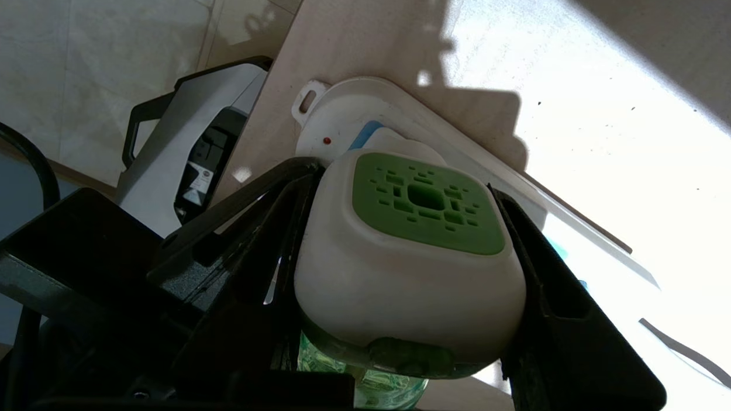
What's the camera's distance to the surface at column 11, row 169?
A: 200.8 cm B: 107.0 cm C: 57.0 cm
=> B
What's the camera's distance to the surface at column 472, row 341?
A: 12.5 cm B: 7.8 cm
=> B
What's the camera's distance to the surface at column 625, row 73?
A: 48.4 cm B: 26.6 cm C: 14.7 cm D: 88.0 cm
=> C
